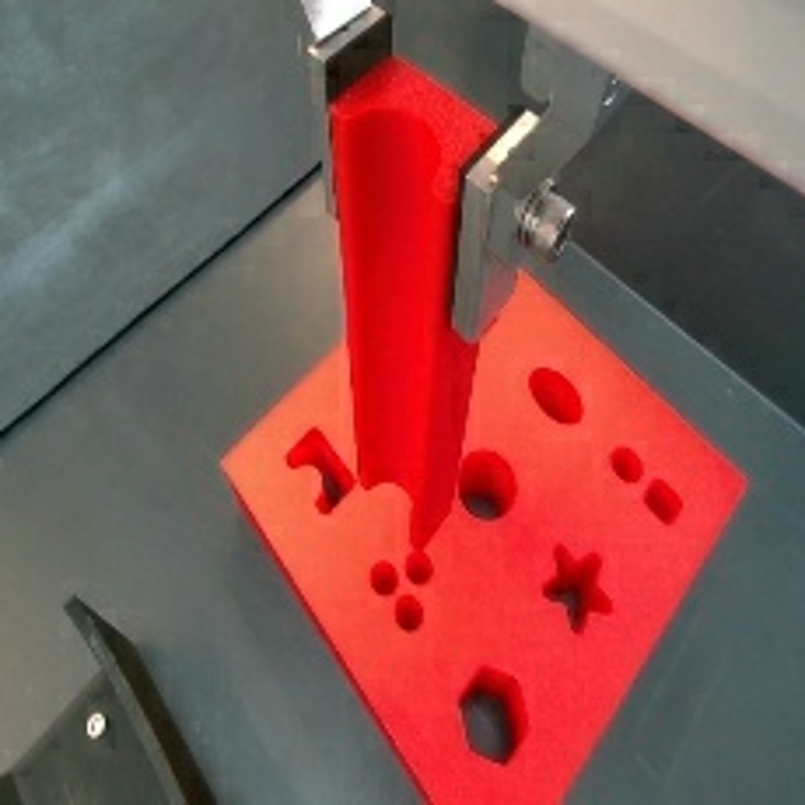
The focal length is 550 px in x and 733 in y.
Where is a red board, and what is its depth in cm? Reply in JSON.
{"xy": [603, 505], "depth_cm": 31.5}
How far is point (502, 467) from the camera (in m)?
0.336
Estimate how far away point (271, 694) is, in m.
0.321
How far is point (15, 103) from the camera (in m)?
0.406
